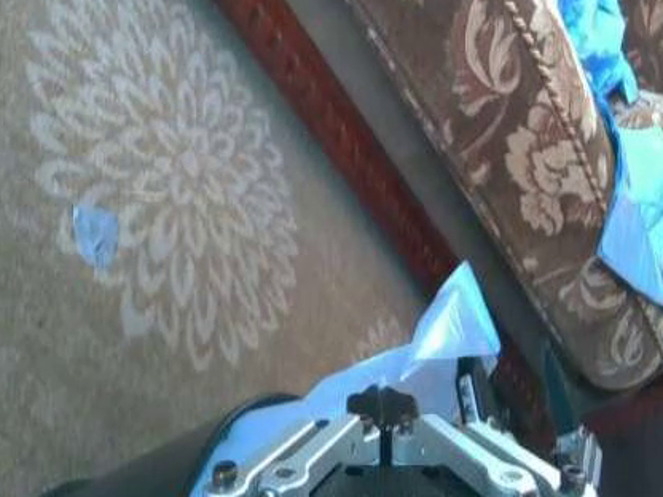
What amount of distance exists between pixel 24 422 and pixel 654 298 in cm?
104.0

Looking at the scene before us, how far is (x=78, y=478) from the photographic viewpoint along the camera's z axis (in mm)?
511

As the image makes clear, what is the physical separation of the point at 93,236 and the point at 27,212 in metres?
0.069

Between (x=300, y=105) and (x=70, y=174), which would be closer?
(x=70, y=174)

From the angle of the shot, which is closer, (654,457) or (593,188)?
(654,457)

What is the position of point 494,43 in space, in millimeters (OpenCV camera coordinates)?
(227, -213, 702)

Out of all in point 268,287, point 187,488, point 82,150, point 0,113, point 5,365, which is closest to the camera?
point 187,488

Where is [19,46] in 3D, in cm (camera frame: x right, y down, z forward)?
(-35.0, -17.1, 59.3)

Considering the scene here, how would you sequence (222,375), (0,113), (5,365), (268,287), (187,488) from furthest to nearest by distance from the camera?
(268,287), (222,375), (0,113), (5,365), (187,488)

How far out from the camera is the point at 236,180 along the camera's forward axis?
32.04 inches

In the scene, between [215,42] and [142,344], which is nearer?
[142,344]

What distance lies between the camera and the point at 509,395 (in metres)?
1.202

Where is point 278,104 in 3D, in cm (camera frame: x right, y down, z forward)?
(-9.7, -20.0, 95.7)

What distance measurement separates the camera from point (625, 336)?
1.009m

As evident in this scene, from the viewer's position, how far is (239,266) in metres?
0.767

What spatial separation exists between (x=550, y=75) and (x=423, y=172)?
0.819 ft

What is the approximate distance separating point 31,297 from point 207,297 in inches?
8.72

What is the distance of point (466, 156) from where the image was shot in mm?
783

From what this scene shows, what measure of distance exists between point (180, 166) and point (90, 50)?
15.5 cm

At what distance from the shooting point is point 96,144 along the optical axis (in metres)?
0.635

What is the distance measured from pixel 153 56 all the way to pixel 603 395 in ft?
3.475

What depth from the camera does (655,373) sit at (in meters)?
1.120

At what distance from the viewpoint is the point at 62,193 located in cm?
58.3
